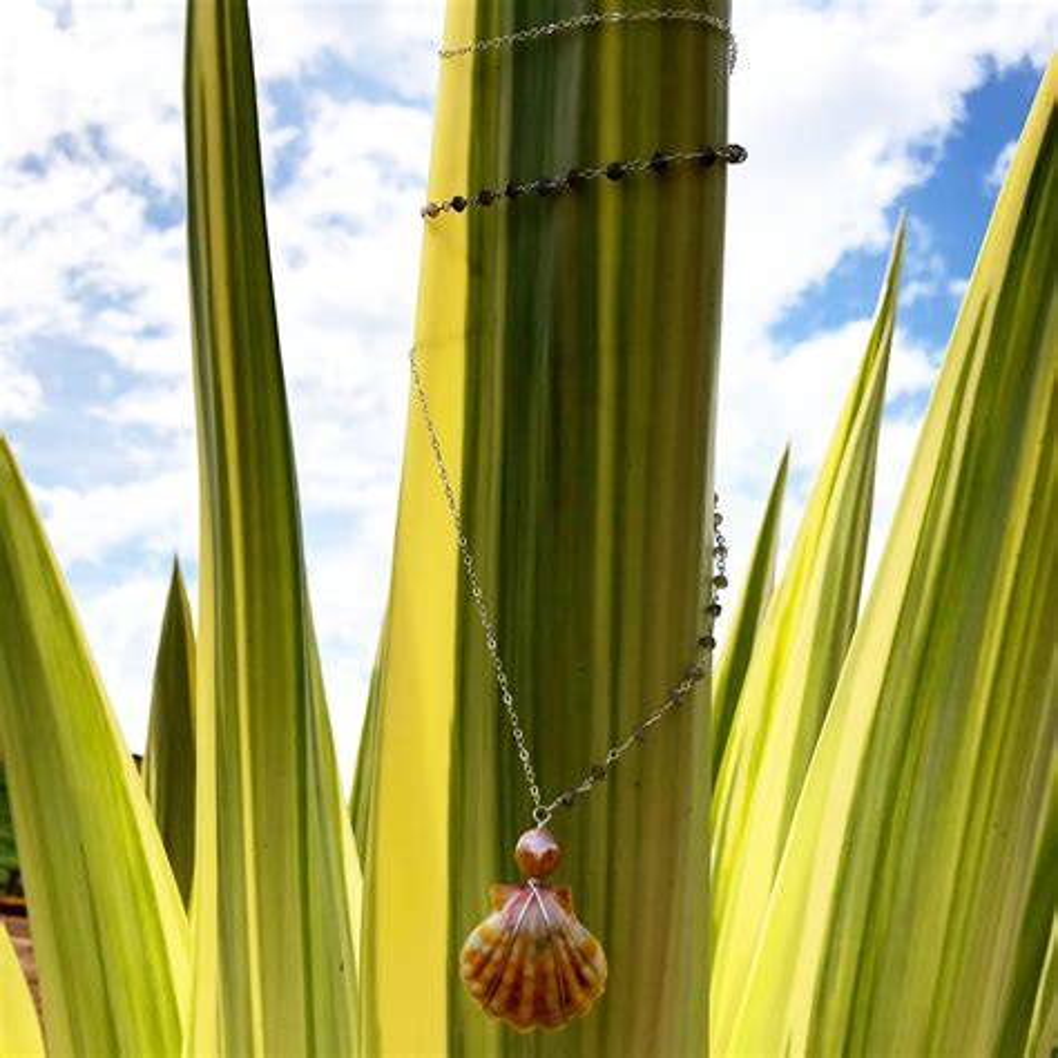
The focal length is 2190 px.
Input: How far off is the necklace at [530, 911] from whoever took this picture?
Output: Around 37.7 centimetres.
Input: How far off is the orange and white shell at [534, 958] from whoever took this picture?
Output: Around 35.7 centimetres.
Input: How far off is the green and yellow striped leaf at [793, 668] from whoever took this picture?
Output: Around 55.4 centimetres.
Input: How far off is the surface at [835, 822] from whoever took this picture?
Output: Around 44.6 centimetres.
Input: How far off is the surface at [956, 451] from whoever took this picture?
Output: Around 43.1 centimetres.
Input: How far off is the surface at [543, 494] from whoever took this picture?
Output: Around 38.6 centimetres.
